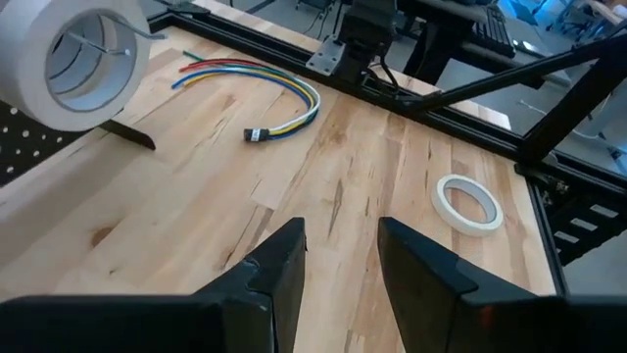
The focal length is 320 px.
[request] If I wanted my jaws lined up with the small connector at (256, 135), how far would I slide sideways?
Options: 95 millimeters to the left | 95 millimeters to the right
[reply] 95 millimeters to the left
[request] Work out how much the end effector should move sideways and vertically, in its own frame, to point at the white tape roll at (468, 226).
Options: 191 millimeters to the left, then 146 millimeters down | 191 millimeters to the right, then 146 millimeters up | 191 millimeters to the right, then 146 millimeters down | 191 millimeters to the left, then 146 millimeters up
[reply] 191 millimeters to the right, then 146 millimeters down
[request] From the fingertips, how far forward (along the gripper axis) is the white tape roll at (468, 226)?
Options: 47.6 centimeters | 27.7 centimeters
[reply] 27.7 centimeters
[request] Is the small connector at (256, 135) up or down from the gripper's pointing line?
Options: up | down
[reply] down
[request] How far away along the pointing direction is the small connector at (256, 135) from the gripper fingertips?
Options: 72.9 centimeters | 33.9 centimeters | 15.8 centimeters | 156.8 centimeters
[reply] 33.9 centimeters
